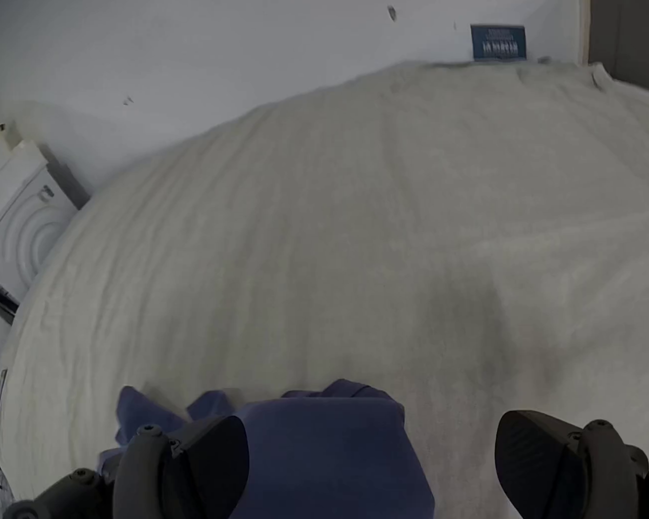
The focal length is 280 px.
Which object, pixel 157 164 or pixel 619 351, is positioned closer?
pixel 619 351

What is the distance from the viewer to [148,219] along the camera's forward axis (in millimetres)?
473

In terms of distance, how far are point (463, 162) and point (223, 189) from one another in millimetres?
338

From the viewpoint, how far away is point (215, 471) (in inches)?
2.85

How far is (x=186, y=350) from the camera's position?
23.8 cm

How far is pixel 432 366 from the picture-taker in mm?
157

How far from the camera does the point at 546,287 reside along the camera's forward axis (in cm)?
15.5

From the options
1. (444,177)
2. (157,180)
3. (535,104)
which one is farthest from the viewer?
(157,180)

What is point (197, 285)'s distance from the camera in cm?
28.9

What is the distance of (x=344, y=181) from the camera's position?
0.32 meters

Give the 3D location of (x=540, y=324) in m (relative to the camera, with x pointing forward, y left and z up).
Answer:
(0.143, -0.138, -0.040)

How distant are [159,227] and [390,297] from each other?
1.326 feet

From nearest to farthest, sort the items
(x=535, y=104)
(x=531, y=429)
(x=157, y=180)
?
(x=531, y=429) < (x=535, y=104) < (x=157, y=180)

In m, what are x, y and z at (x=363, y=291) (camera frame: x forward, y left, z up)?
(0.211, -0.029, -0.024)

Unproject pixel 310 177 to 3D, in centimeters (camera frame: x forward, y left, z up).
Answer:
(34.7, 1.9, 10.1)

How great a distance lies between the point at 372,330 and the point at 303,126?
17.29 inches

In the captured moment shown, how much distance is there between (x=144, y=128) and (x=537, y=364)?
1326 millimetres

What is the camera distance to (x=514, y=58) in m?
0.59

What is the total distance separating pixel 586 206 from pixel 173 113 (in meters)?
1.19

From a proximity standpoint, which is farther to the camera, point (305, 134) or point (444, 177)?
point (305, 134)

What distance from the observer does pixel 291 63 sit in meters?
0.75

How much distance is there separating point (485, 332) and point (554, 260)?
8.5 cm

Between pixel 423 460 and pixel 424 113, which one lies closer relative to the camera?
pixel 423 460
